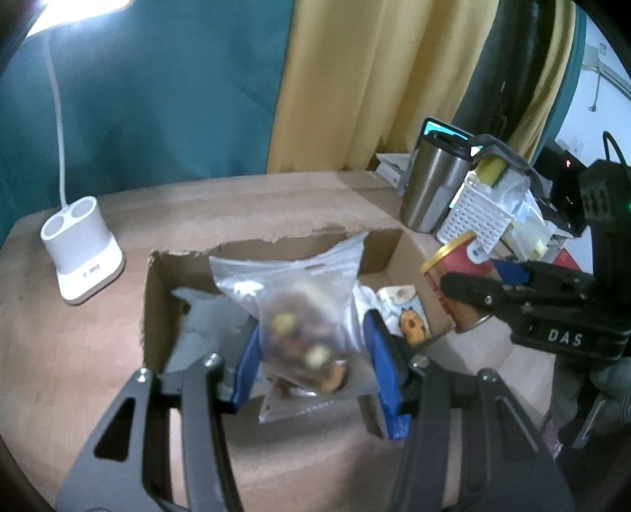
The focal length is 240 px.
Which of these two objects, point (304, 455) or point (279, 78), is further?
point (279, 78)

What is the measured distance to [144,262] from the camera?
241 millimetres

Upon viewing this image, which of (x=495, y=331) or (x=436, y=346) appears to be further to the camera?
(x=495, y=331)

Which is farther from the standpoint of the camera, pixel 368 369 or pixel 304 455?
pixel 304 455

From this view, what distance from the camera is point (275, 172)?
1.449 feet

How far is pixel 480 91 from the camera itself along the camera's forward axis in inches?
24.39

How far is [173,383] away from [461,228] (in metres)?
0.400

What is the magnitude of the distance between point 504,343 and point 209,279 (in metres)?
0.378

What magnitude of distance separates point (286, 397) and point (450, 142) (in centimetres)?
36.1

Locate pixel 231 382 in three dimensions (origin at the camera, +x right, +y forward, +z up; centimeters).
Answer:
(-2.7, 6.8, -4.1)

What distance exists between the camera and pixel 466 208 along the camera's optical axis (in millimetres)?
313

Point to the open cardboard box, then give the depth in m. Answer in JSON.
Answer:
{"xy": [154, 299], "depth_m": 0.156}

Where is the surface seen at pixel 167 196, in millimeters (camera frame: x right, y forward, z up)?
(-241, 337, 96)

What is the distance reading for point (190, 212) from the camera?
320 millimetres

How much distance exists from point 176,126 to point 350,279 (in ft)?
1.179

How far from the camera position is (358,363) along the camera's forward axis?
0.342 feet

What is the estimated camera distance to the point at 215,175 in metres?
0.395

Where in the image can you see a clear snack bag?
(292,303)

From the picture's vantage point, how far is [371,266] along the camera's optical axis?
11.06 inches
